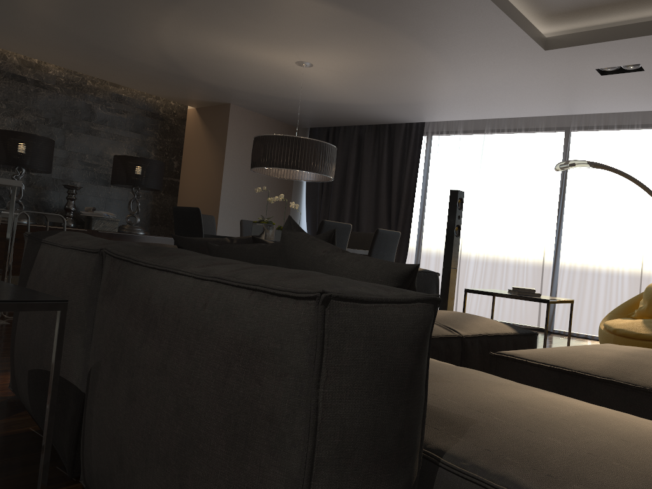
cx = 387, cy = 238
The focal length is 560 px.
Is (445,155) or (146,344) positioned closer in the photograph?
(146,344)

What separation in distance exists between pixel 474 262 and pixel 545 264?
926 millimetres

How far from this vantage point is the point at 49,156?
6018 mm

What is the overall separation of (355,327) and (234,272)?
38 centimetres

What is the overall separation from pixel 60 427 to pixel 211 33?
4.01 meters

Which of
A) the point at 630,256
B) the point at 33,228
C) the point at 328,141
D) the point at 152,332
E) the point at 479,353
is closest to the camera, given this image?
the point at 152,332

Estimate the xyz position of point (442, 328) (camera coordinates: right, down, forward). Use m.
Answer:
(0.27, 0.44, 2.77)

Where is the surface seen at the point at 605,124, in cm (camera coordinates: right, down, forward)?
(255, -134, 655)

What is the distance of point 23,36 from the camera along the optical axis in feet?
17.9

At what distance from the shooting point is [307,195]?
8606 mm

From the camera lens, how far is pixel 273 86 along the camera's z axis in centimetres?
631

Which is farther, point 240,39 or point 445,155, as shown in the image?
point 445,155

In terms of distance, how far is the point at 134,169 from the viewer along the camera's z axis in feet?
22.1

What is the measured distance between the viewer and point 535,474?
0.94 metres

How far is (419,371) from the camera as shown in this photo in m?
0.94

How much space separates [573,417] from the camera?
125 centimetres

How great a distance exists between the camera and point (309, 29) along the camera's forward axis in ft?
15.0

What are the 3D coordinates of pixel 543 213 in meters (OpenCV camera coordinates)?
(1.90, -0.31, 6.84)

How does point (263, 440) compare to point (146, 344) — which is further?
point (146, 344)

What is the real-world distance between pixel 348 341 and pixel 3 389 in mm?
2285

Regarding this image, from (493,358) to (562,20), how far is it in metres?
3.13

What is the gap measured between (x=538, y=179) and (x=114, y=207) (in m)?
5.36

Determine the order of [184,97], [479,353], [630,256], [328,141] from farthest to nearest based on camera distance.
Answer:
[328,141], [184,97], [630,256], [479,353]
